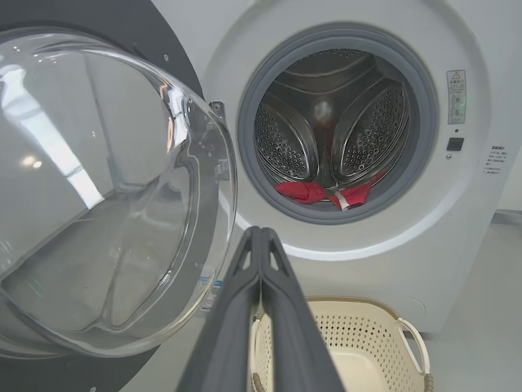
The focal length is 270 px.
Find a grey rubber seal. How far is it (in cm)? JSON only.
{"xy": [341, 36], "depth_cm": 38.6}
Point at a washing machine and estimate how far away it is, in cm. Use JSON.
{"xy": [370, 94], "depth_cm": 71.7}
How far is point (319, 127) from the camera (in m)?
0.79
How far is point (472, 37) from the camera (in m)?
0.35
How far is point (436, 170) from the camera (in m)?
0.46
